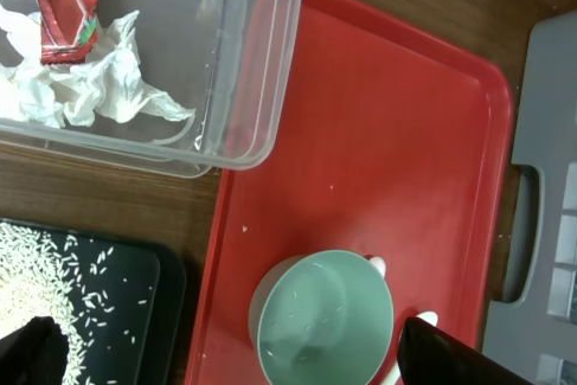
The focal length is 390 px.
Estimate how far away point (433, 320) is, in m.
0.381
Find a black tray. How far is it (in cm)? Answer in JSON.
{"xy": [127, 296], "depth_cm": 27.6}
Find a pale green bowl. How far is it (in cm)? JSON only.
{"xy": [326, 332], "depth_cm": 33.3}
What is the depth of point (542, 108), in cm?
40.0
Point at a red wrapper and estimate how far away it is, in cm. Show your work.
Location: (64, 17)
Opposite edges: (42, 26), (96, 26)
Size in pixels = 96 − 42 = 54 px
True size ≈ 3.0 cm
Depth = focal length × true size / size in pixels = 390 × 3.0 / 54 = 21.7 cm
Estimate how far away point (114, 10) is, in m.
0.269
